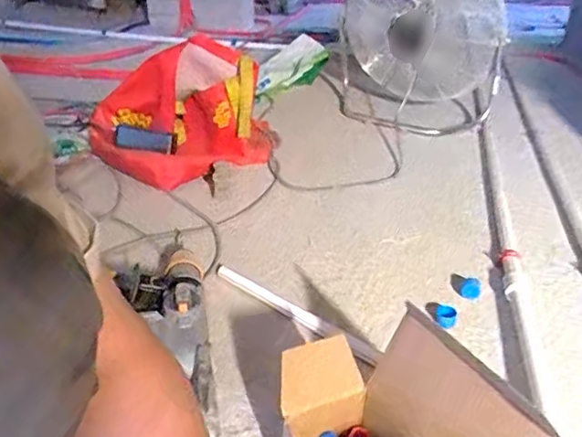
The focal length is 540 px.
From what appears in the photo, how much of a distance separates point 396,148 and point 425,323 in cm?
89.8

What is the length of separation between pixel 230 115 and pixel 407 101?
0.65m

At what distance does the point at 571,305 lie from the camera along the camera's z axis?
789 mm

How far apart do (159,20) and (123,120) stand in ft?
5.37

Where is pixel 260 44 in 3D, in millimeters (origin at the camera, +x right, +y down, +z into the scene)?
(-117, -674, 2104)

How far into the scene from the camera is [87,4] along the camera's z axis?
252.7cm

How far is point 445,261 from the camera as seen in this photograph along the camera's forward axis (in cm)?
97.7

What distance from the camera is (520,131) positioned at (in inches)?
53.37

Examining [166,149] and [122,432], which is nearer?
[122,432]

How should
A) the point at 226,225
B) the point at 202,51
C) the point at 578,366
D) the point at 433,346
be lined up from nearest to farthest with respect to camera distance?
the point at 433,346 → the point at 578,366 → the point at 226,225 → the point at 202,51

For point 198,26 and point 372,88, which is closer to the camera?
point 372,88

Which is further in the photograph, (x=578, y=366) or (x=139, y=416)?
(x=578, y=366)

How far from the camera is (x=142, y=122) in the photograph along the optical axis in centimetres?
121.9

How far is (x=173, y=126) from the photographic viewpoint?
1208mm

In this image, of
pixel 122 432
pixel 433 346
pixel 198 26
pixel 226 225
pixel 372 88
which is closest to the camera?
pixel 122 432

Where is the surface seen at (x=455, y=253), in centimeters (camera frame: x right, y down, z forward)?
(29.4, 6.3, 97.3)

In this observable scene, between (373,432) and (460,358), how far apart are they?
13.2 centimetres

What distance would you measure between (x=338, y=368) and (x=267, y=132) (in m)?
0.84

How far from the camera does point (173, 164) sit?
116.7 centimetres

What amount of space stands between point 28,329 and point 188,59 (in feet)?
3.54

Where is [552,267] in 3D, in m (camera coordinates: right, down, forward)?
(0.447, 0.084, 0.932)

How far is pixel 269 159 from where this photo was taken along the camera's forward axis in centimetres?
129.0

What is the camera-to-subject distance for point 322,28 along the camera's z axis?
9.040 feet
